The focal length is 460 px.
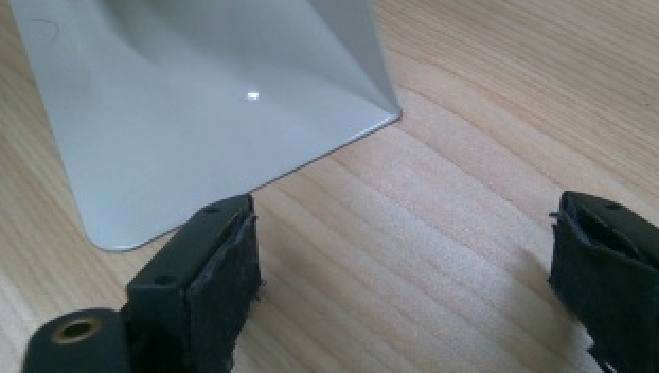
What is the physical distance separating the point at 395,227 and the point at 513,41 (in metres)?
0.076

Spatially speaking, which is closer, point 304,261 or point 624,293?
point 624,293

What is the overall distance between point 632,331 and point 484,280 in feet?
0.128

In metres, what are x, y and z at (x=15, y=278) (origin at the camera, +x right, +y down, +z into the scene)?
(-0.072, 0.021, 0.112)

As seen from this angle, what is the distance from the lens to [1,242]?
117mm

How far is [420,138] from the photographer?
124mm

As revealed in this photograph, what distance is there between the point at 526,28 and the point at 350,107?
6.5 centimetres

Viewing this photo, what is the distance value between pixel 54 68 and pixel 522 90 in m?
0.140

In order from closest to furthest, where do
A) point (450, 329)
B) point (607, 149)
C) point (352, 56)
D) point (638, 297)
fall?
1. point (638, 297)
2. point (450, 329)
3. point (607, 149)
4. point (352, 56)

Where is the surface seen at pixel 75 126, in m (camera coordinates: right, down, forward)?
(-0.070, -0.017, 0.134)

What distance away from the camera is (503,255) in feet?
0.347

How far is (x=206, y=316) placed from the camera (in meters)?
0.067

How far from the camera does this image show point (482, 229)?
10.9cm

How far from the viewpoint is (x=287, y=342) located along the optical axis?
100 millimetres

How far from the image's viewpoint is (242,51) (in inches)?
5.72

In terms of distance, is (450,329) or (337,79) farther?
(337,79)

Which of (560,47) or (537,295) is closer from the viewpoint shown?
(537,295)

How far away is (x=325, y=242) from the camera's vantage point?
111 millimetres

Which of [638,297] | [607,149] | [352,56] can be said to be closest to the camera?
[638,297]

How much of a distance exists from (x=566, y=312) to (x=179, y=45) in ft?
0.435

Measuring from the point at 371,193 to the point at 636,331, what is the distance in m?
0.066

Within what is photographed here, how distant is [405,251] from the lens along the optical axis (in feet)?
0.355

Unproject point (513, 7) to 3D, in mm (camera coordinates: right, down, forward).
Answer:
(61, -59, 148)
